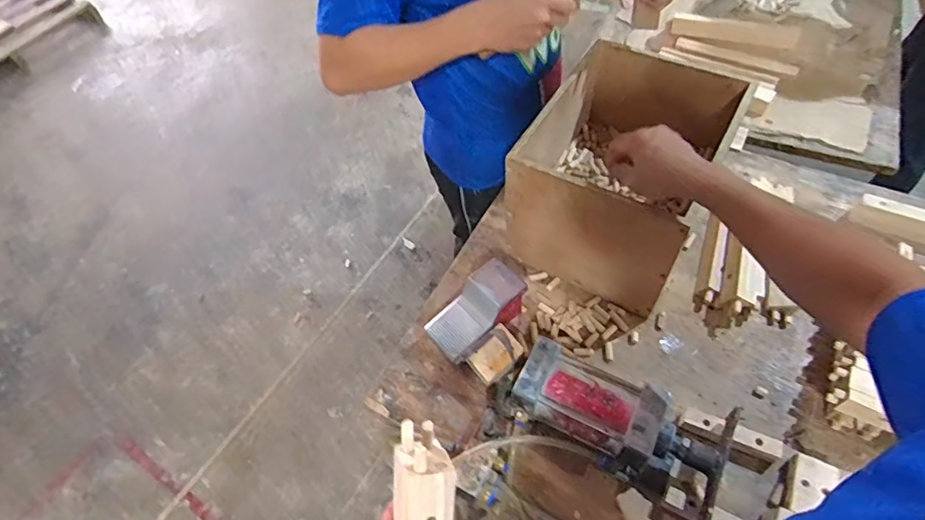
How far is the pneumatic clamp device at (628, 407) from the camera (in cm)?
69.6
